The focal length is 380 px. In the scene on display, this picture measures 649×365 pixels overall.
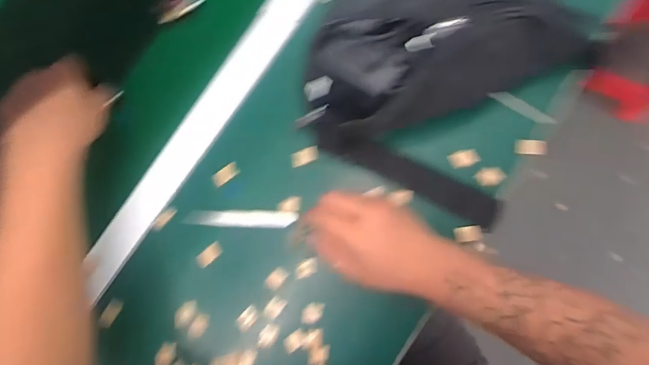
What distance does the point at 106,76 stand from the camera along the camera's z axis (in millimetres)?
632

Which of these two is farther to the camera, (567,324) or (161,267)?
(161,267)

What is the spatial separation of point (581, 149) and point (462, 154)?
0.927 metres

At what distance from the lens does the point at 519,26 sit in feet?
1.201

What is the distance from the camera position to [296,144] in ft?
1.439

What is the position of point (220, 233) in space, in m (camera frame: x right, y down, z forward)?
(-0.115, 0.056, 0.421)

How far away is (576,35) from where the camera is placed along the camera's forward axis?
0.390 metres

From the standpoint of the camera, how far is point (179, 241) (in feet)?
1.372

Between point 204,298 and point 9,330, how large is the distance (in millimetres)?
170

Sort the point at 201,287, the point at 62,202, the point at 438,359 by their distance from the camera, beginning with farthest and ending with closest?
the point at 438,359, the point at 201,287, the point at 62,202

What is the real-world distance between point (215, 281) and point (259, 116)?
0.620 ft

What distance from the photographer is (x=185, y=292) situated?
41.5cm

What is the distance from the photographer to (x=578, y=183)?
45.26 inches

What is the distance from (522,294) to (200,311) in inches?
12.76

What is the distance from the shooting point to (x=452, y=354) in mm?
534

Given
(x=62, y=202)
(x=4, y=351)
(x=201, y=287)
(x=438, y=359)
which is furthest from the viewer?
(x=438, y=359)

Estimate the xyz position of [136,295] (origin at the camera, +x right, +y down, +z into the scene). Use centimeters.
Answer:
(-20.8, 12.4, 41.8)

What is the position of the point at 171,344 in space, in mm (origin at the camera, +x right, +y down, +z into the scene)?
(-164, 173, 407)

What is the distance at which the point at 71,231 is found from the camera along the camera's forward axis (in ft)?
1.128

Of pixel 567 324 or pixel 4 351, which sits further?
pixel 567 324

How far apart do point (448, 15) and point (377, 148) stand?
14.5 centimetres

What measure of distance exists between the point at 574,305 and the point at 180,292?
0.390 metres

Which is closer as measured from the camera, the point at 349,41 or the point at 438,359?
the point at 349,41
